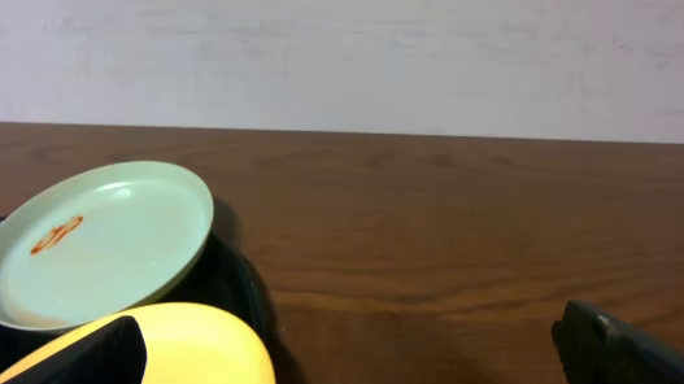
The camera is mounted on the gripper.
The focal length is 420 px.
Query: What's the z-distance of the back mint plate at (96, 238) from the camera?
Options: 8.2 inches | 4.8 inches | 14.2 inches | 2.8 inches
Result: 14.2 inches
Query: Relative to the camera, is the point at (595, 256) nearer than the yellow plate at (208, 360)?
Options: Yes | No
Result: No
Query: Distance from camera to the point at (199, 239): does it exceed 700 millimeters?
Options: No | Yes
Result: No
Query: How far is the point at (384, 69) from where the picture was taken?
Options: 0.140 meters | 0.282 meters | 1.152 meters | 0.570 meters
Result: 0.570 meters
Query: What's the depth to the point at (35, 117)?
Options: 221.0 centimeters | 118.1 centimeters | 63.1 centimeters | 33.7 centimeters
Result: 63.1 centimeters
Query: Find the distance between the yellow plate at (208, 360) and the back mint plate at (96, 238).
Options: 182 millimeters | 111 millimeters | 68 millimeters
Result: 182 millimeters
